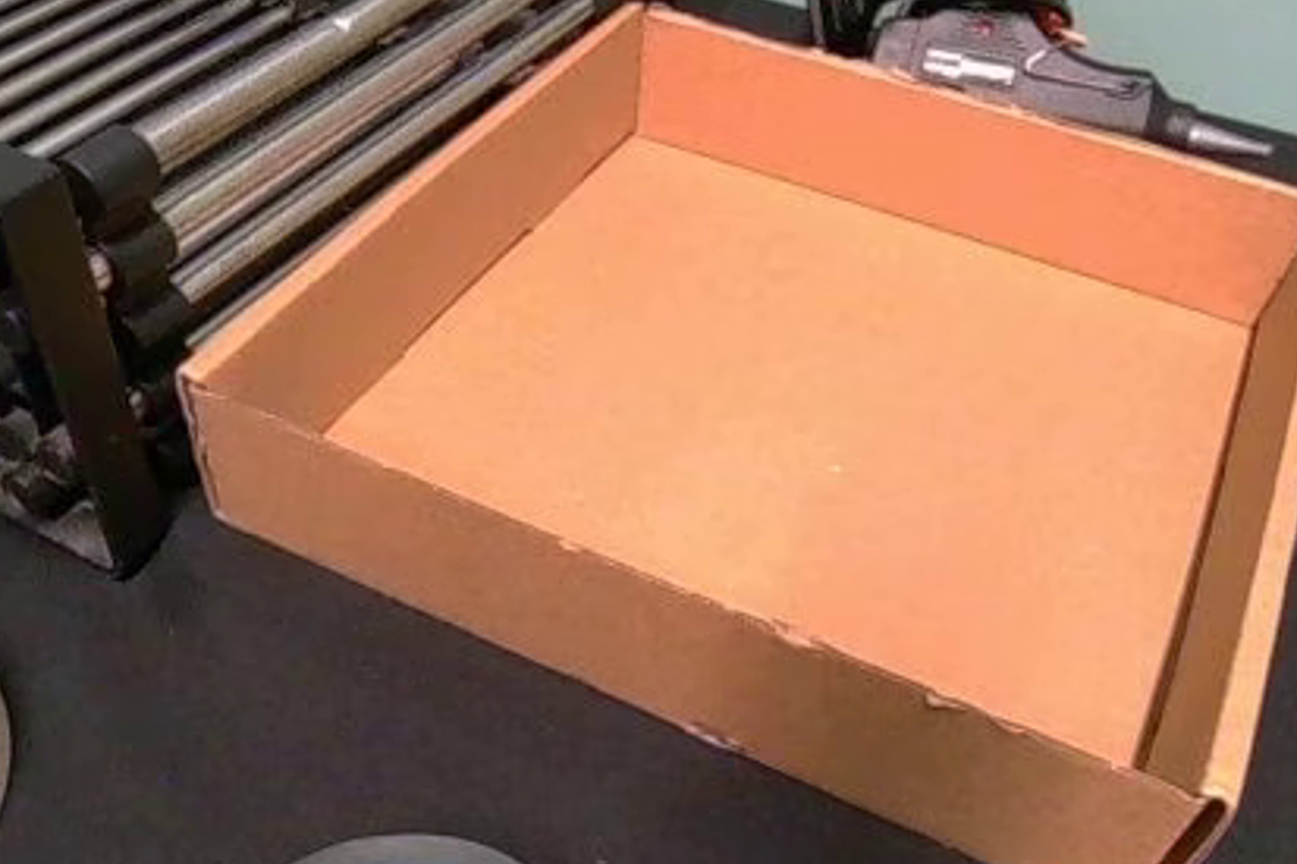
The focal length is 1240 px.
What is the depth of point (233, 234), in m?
0.26
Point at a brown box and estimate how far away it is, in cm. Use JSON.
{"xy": [799, 432], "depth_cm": 29.3}
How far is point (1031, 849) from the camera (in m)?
0.21
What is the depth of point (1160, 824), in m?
0.19
